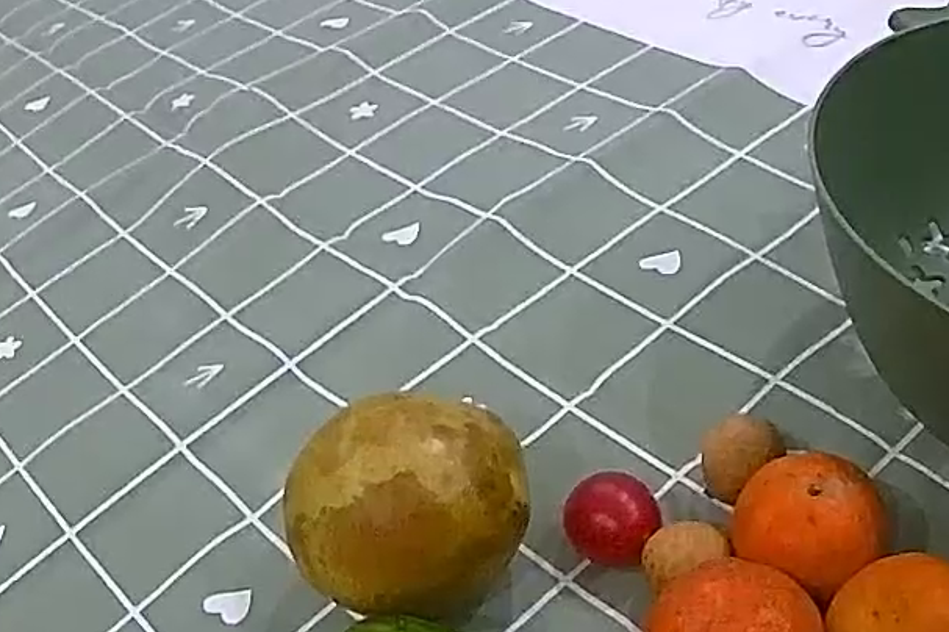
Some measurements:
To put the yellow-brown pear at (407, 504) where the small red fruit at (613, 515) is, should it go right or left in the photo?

right

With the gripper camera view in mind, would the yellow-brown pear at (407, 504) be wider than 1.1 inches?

yes

